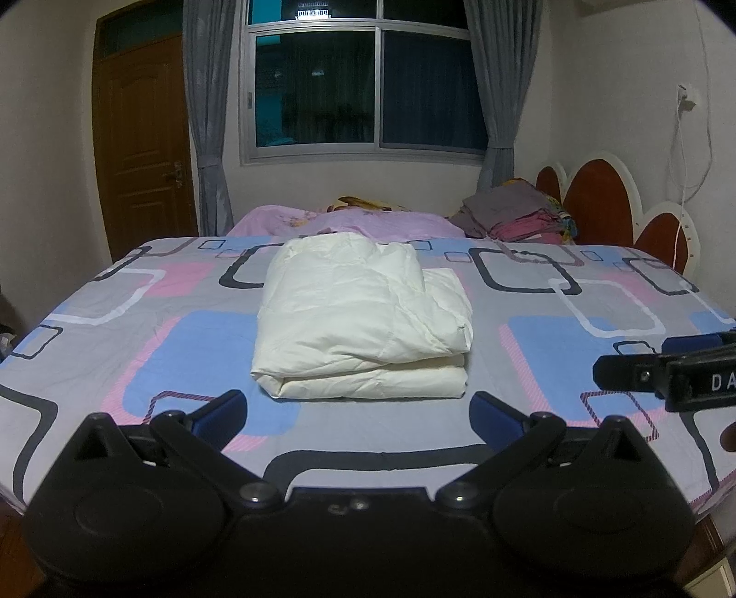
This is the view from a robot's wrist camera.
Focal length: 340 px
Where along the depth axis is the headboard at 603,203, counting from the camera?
1.40 m

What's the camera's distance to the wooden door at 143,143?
1.75 m

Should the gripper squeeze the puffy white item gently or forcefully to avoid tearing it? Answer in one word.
Gently

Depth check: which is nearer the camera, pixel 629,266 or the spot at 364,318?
the spot at 364,318

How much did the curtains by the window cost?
I can't tell the price of the curtains from a photo.

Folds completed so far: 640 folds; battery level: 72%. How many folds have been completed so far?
640 folds

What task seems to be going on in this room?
A robot or hand-held gripper seems to be folding bedding on a bed.

